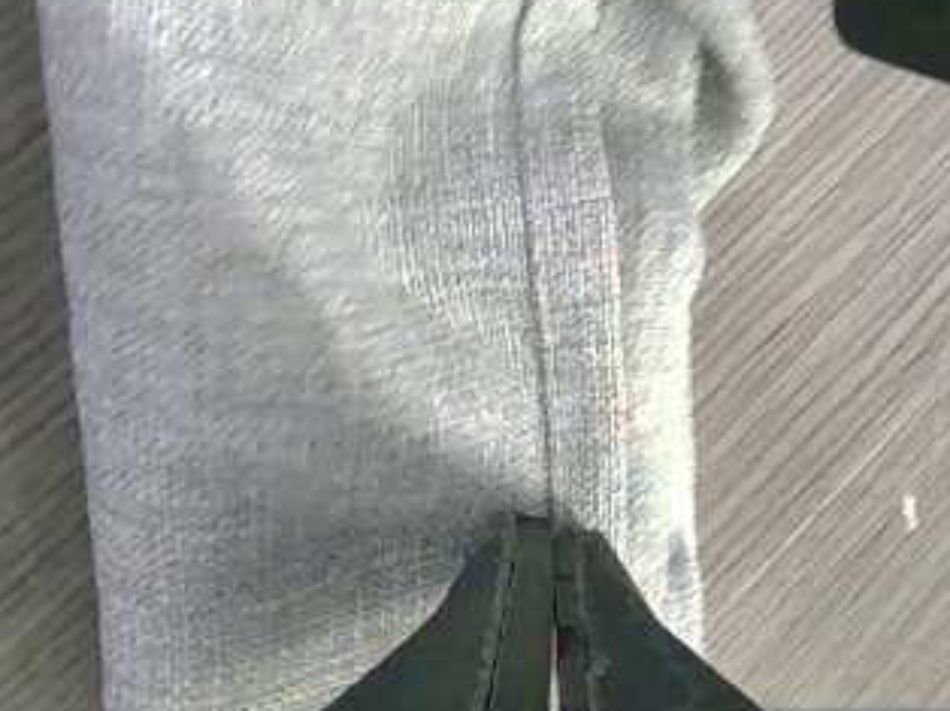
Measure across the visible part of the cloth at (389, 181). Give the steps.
True span ~ 8.4 cm
Endpoints: (63, 210), (747, 150)
Span in the image = sqrt((747 - 63)**2 + (210 - 150)**2) = 687 px
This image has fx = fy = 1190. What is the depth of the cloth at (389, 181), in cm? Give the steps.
Distance = focal length * true span / span in the image = 1190 * 8.4 / 687 = 14.6 cm
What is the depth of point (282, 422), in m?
0.13
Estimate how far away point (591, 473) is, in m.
0.15
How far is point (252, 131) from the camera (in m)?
0.12
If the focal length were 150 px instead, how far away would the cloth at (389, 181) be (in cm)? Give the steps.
Distance = focal length * true span / span in the image = 150 * 8.4 / 687 = 1.8 cm
